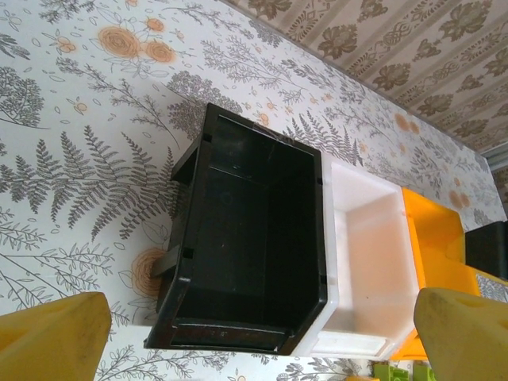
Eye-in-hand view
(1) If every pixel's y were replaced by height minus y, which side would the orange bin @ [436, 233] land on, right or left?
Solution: right
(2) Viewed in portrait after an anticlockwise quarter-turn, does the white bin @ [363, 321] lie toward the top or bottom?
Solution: top
